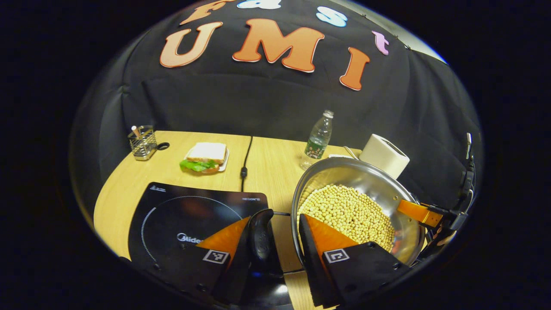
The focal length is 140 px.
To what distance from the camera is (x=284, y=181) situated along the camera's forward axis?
1.363 ft

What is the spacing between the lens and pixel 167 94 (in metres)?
0.458

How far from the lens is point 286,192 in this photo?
375mm

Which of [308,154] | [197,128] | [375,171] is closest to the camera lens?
[375,171]

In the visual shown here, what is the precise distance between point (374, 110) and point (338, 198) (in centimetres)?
75.0

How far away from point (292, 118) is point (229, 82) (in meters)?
0.353

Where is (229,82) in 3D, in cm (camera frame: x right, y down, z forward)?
(-19.9, -36.8, 49.6)

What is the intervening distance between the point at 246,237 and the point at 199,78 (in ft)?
2.213

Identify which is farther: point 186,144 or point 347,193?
point 186,144

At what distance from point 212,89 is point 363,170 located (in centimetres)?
64.8

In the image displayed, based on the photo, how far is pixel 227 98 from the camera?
0.539m

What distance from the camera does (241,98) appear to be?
1.809 ft

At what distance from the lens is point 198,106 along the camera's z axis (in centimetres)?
53.7

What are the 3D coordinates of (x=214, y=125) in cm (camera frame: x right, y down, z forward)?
(-29.3, -17.0, 60.9)

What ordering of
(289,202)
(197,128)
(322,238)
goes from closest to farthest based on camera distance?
(322,238)
(289,202)
(197,128)

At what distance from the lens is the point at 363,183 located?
10.20 inches

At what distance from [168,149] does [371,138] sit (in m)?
0.901

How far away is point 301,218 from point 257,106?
57.5 cm

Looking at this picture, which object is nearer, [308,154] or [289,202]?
[289,202]

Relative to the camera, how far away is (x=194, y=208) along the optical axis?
0.219 metres

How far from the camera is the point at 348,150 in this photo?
69.3 centimetres

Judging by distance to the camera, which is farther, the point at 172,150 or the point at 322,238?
the point at 172,150

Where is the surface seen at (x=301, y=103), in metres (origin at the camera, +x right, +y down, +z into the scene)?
(0.124, -0.284, 0.601)
